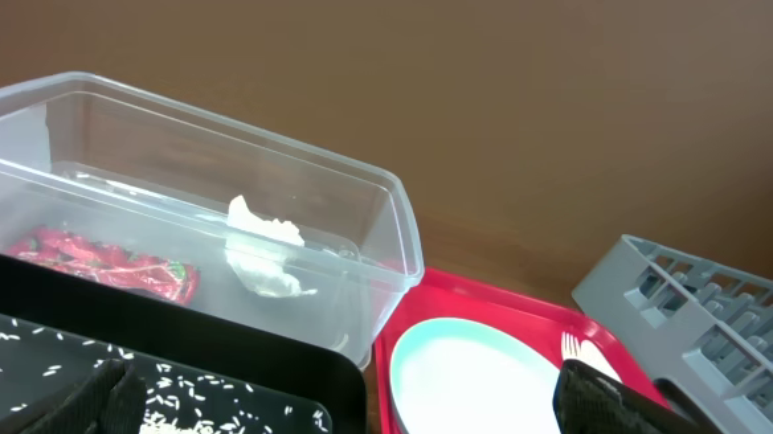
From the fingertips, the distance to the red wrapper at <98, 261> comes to 277 millimeters.
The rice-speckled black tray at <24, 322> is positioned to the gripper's left.
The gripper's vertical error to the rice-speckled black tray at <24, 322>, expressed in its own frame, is 100 millimeters down.
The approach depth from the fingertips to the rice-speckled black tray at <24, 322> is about 147 millimeters.
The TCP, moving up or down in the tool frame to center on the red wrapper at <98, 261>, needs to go 82 millimeters down.
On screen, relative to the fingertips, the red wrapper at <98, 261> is higher.
